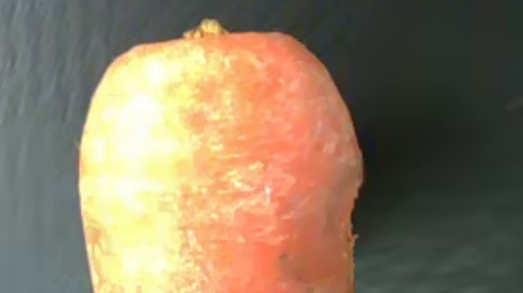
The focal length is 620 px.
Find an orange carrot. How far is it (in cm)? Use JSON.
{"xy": [219, 152], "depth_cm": 6.3}
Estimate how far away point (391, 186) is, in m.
0.117
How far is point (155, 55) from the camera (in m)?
0.066
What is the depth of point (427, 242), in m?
0.119
